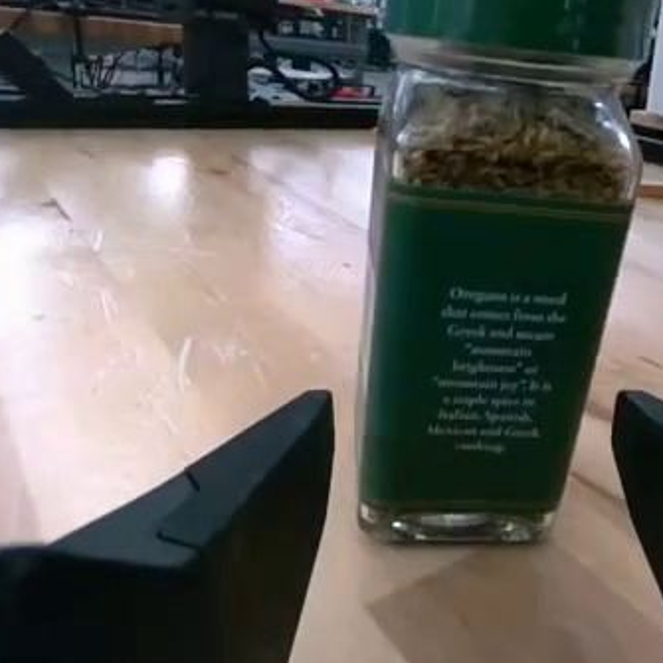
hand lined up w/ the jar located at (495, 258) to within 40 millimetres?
Yes.
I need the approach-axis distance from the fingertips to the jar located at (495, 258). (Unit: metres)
0.006 metres ahead.
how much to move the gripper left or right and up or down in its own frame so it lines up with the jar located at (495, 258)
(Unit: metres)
The gripper should go 0.002 metres right and 0.028 metres up.
